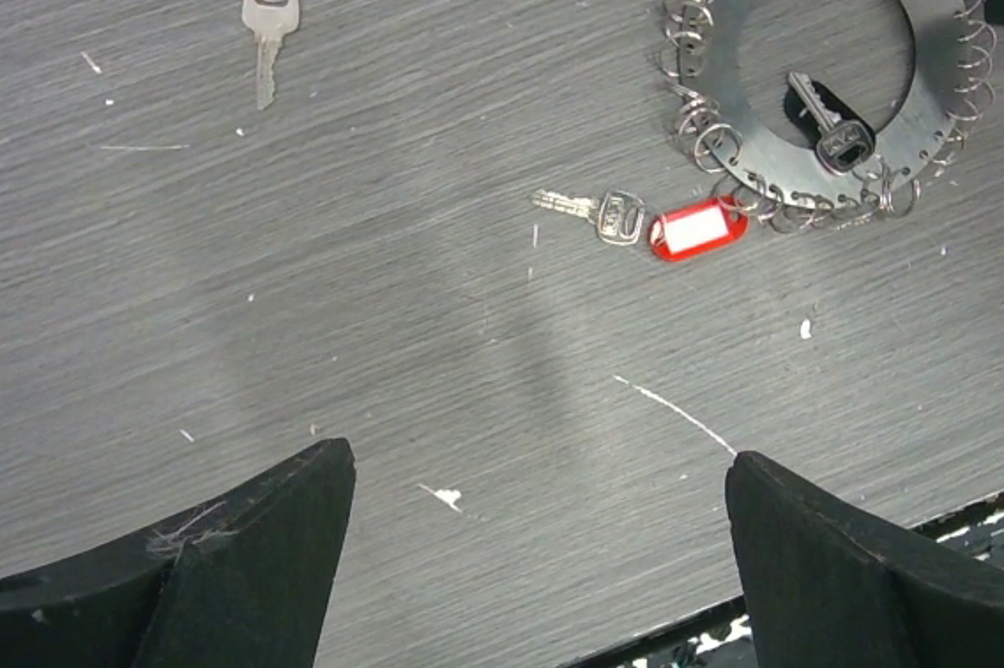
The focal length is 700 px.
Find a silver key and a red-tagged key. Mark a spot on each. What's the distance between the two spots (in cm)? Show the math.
Silver key: at (271, 22), depth ≈ 30.0 cm
Red-tagged key: at (692, 232), depth ≈ 32.1 cm
Gap across the image ≈ 20.7 cm
Depth gap = 32.1 − 30.0 = 2.1 cm
Distance = √(gap across the image² + depth gap²) = √(20.7² + 2.1²) = 20.8 cm
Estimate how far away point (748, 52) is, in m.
0.320
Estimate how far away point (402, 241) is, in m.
0.314
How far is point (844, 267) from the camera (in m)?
0.334
